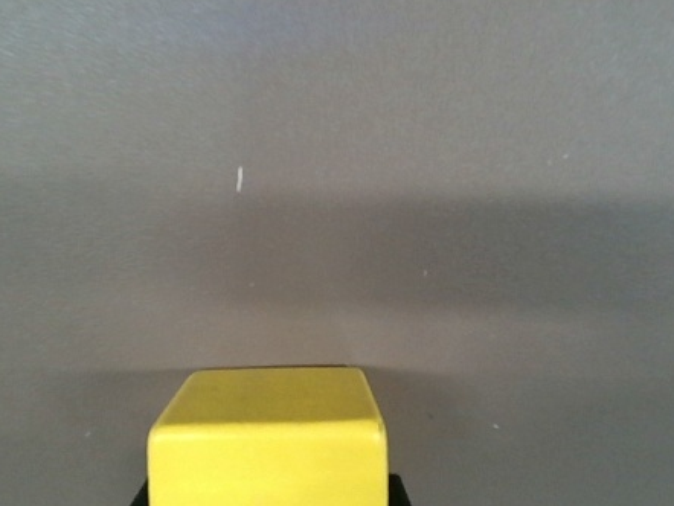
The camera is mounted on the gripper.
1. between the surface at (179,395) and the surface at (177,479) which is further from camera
The surface at (179,395).
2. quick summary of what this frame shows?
A yellow block-like object with rounded edges at the bottom of the frame, against a plain grey-brown surface with a soft dark band and a few light specks.
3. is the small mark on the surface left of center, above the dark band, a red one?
No, that small mark is white.
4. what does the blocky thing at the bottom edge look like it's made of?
Smooth plastic, by the look of it
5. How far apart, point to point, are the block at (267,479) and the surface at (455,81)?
107 millimeters.
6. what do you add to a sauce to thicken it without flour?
A cornstarch slurry
